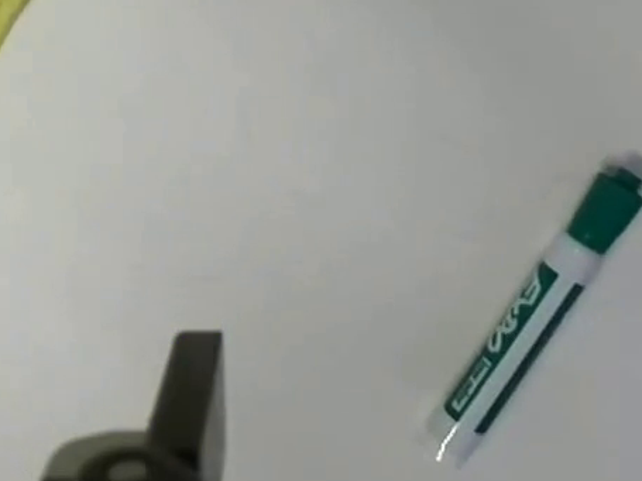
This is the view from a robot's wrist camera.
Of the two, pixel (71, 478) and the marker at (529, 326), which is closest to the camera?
pixel (71, 478)
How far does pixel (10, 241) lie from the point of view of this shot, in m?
around 0.365 m
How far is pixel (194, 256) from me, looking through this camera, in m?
around 0.366 m
